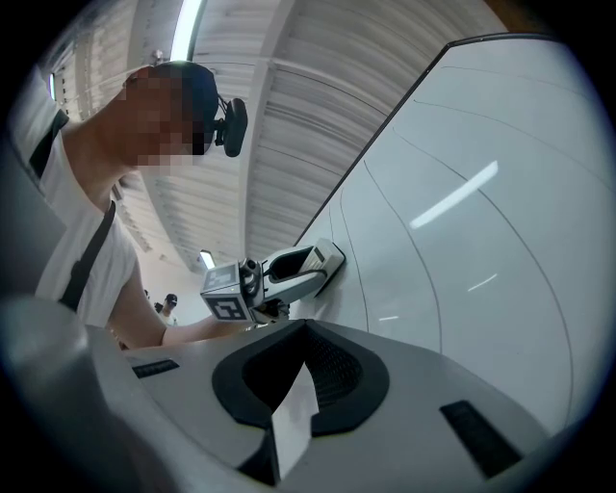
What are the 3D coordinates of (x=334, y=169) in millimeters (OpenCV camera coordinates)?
(329, -869, 1604)

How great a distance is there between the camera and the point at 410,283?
12.7cm

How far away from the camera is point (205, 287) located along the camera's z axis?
0.631 ft

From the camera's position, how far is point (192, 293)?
3.21 metres

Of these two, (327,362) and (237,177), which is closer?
(327,362)

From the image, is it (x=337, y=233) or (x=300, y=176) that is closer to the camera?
(x=337, y=233)

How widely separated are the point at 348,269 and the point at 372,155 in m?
0.26

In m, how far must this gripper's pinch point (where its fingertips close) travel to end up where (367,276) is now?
0.12

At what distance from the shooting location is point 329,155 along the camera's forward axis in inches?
58.21

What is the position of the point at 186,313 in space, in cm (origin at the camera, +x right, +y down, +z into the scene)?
(-299.6, 174.3, 282.1)

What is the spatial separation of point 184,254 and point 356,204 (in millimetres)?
4253

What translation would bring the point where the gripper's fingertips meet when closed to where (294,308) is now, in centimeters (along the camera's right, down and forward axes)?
(-2.9, 13.3, 28.9)

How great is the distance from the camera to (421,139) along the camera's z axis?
0.16 m

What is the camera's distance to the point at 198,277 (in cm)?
354.8

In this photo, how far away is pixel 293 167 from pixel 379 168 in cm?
159.2

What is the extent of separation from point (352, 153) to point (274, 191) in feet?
3.56

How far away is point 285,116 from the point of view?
3.862 feet

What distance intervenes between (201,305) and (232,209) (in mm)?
2833

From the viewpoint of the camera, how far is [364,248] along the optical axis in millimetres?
219

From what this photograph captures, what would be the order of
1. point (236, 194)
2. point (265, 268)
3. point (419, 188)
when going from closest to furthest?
point (419, 188)
point (265, 268)
point (236, 194)

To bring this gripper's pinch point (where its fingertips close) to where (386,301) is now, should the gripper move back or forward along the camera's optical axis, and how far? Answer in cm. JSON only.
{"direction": "forward", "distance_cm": 4.0}

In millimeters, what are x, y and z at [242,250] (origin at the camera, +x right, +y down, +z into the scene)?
(-1211, 137, 2611)

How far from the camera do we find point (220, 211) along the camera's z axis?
7.125ft

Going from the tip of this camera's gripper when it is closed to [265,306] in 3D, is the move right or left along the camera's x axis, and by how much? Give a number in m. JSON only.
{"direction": "left", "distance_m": 0.060}

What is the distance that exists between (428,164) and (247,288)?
31.5 centimetres

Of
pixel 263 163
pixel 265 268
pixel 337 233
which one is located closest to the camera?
pixel 265 268

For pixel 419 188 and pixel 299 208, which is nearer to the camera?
pixel 419 188
